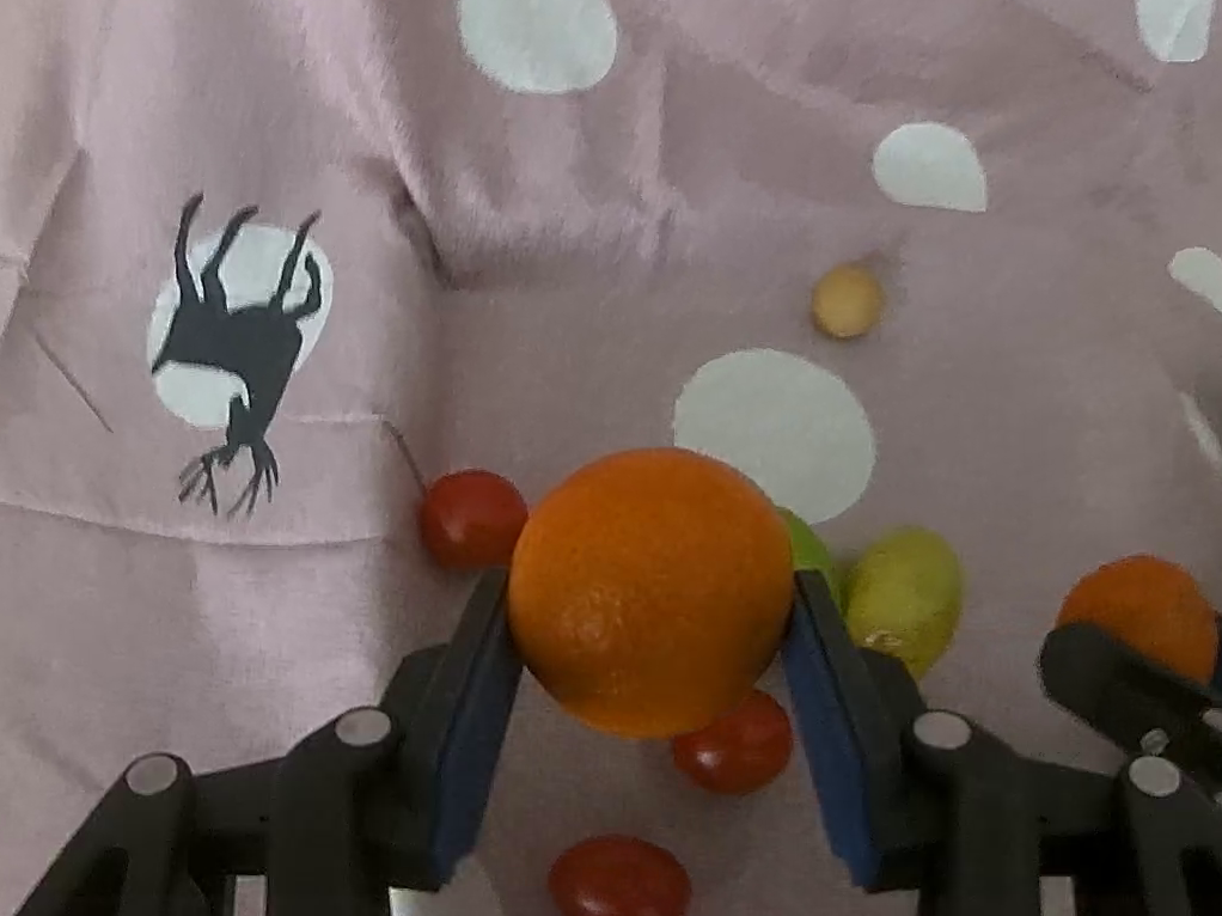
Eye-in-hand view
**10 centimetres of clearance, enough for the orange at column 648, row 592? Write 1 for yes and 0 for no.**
1

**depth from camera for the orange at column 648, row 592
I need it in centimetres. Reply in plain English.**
The orange at column 648, row 592 appears at a camera distance of 9.6 centimetres.

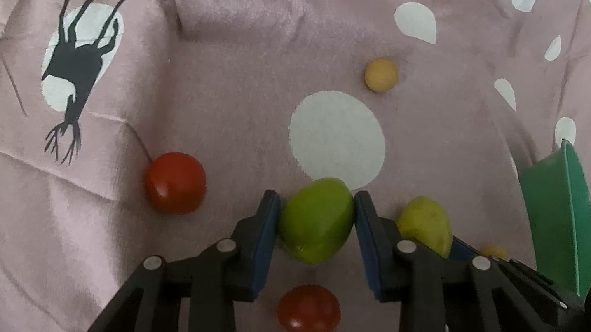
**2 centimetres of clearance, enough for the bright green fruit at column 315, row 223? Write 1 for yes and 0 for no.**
0

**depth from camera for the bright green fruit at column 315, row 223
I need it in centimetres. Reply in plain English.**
The bright green fruit at column 315, row 223 appears at a camera distance of 10.1 centimetres.

